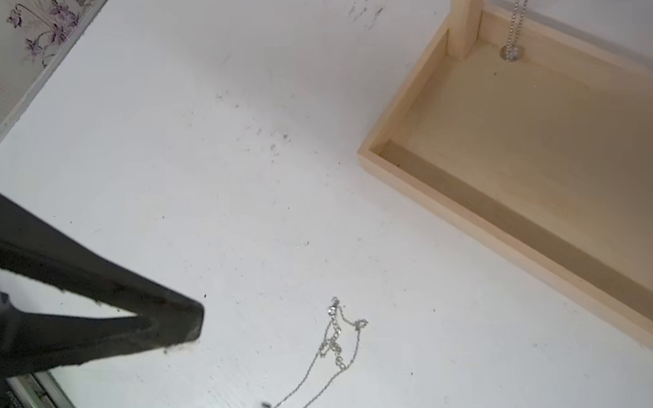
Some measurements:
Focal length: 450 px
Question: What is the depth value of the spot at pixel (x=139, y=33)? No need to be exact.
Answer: 48 centimetres

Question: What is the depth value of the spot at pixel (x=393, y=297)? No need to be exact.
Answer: 36 centimetres

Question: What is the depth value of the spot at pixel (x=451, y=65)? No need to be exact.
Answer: 40 centimetres

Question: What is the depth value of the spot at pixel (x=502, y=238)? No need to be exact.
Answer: 32 centimetres

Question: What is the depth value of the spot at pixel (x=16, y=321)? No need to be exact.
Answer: 13 centimetres

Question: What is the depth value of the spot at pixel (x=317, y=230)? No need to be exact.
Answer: 39 centimetres

